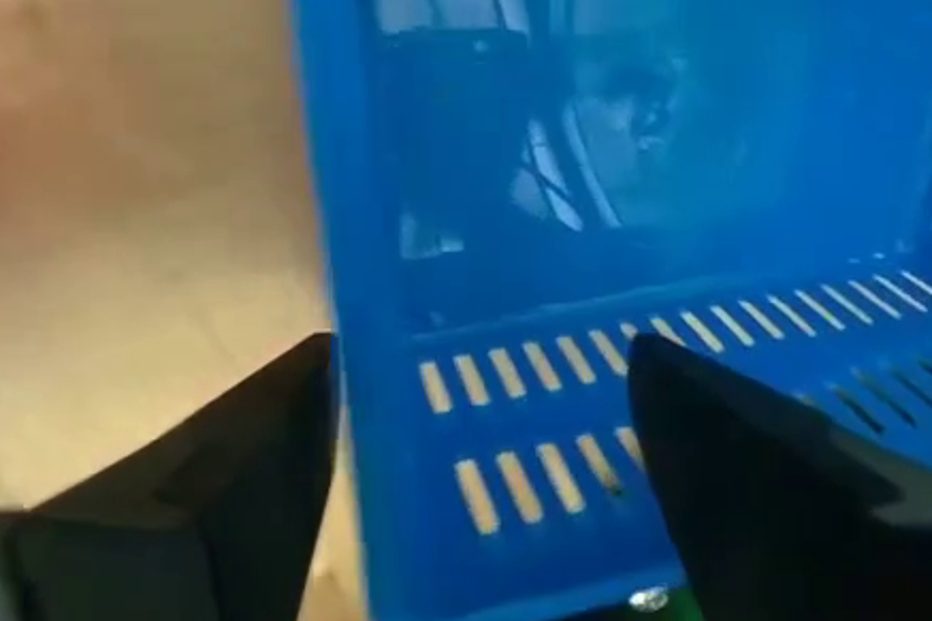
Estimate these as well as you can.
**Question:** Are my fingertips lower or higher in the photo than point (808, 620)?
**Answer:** higher

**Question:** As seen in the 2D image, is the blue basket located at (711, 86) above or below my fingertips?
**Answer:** above

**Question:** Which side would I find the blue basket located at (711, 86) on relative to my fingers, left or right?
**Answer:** right

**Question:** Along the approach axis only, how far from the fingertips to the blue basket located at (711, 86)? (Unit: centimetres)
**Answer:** 6.6

